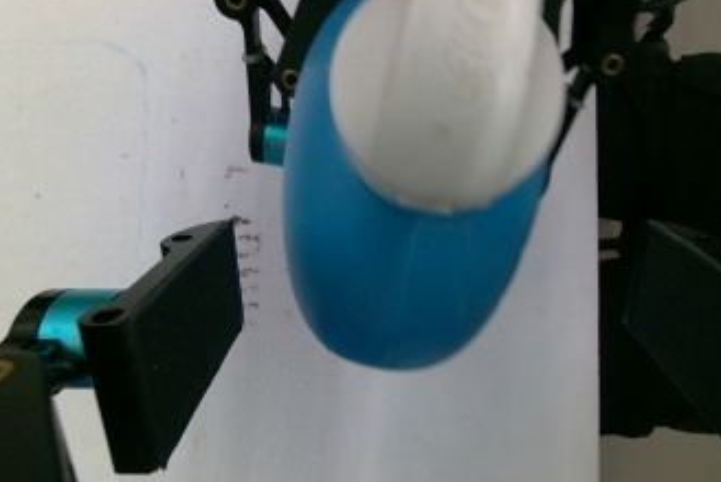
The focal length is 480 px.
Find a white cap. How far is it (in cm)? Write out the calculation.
Location: (447, 86)
Edges: (330, 92), (563, 92)
Size in pixels = 563 - 330 = 233 px
Real size: about 3.4 cm
Distance from the camera = focal length * real size / size in pixels = 480 * 3.4 / 233 = 7.0 cm
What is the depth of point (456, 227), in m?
0.081
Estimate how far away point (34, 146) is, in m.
0.306
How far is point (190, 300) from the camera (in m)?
0.085
